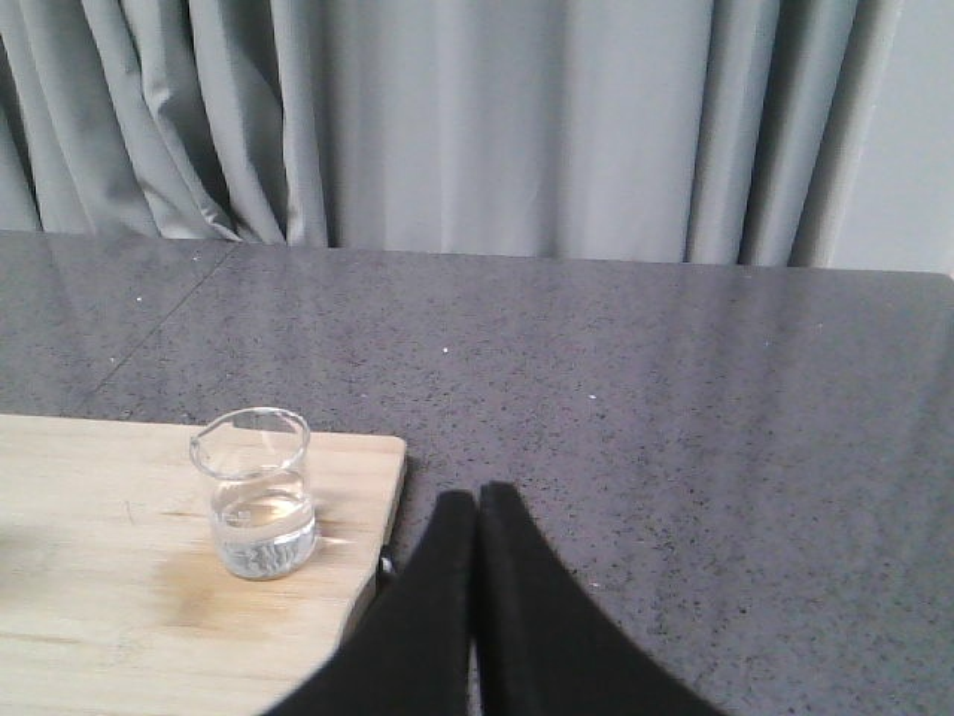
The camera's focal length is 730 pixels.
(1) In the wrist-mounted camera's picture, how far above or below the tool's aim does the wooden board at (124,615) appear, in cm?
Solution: Down by 14.2 centimeters.
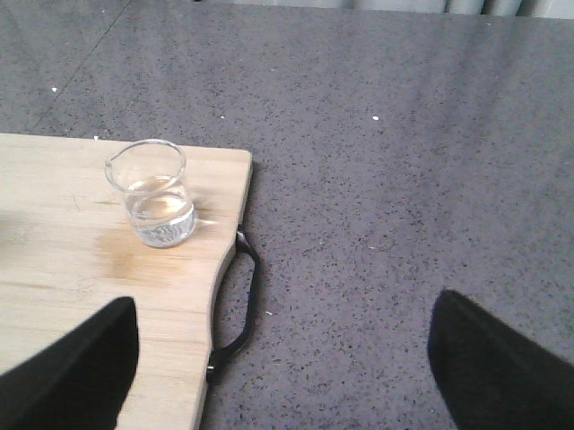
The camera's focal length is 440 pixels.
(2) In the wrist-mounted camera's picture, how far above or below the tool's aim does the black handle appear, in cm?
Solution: Down by 10.4 centimeters.
